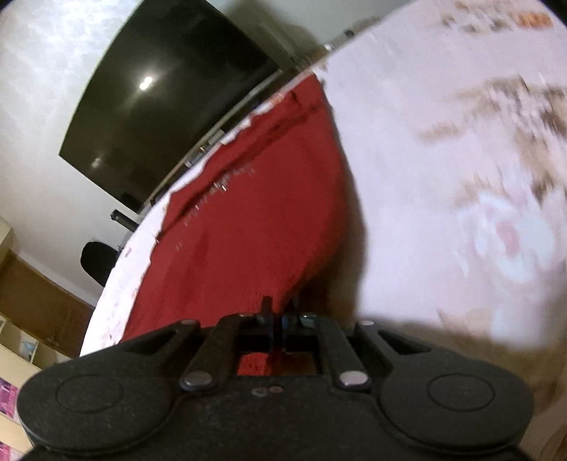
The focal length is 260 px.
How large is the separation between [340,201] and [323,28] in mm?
1328

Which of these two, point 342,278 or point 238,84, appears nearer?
point 342,278

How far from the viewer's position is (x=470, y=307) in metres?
0.11

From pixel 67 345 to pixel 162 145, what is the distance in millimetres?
2826

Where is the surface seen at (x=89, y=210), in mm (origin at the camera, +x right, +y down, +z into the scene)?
(-1581, -253, 1786)

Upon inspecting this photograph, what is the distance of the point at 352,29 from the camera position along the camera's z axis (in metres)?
0.94

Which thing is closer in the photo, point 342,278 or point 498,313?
point 498,313

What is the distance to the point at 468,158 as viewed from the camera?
0.15 metres

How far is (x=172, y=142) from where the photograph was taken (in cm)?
115.9

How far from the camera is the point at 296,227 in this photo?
0.23m

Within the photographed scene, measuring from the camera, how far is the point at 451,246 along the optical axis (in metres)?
0.13

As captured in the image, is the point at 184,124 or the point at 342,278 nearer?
the point at 342,278

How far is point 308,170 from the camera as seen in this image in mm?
266

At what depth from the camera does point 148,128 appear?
109.0 cm

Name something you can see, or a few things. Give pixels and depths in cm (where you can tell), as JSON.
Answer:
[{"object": "bedsheet", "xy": [425, 177], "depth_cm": 17.1}, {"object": "dark screen", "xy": [170, 95], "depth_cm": 98.6}, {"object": "black chair", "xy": [97, 260], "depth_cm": 207.6}, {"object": "red garment", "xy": [240, 231]}]

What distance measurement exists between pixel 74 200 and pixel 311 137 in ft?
7.37

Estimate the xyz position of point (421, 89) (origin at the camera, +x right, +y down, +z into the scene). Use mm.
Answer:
(162, -169, 228)

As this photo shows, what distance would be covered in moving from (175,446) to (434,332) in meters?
0.13
